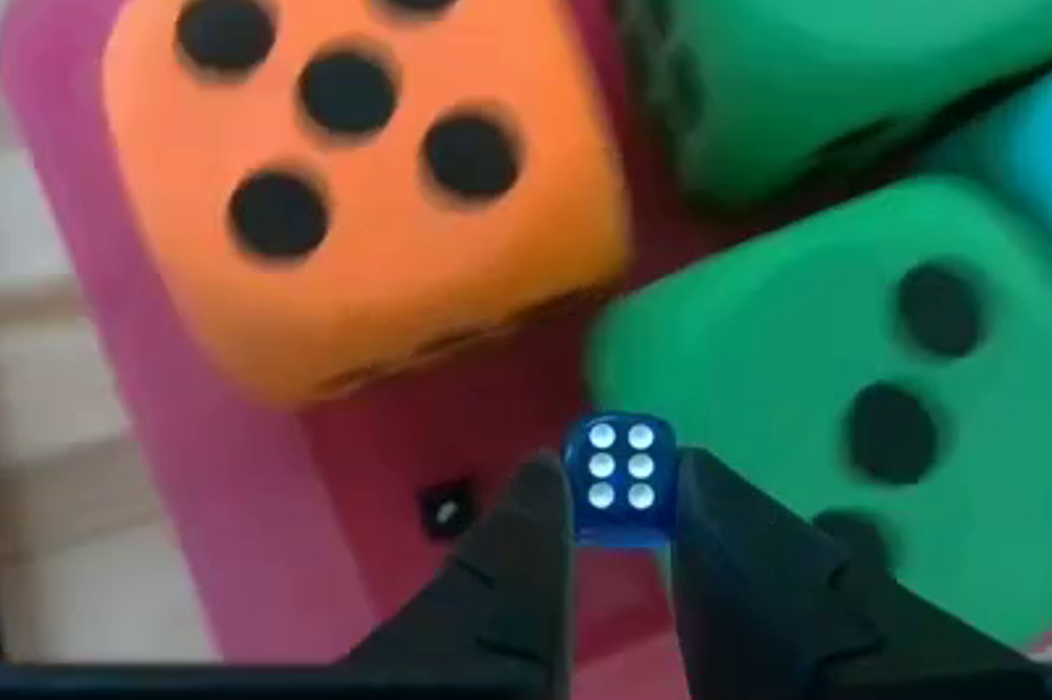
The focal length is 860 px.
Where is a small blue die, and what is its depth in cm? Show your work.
Pixel: (619, 448)
Edges: (620, 414), (620, 546)
Span in the image = 546 − 414 = 132 px
Physical span ≈ 1.6 cm
Depth = focal length × physical span ÷ span in the image = 860 × 1.6 ÷ 132 = 10.4 cm
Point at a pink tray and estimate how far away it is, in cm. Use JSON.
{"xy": [314, 559], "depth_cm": 21.6}
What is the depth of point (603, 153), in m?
0.148
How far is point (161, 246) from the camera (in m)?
0.139
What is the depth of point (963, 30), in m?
0.144
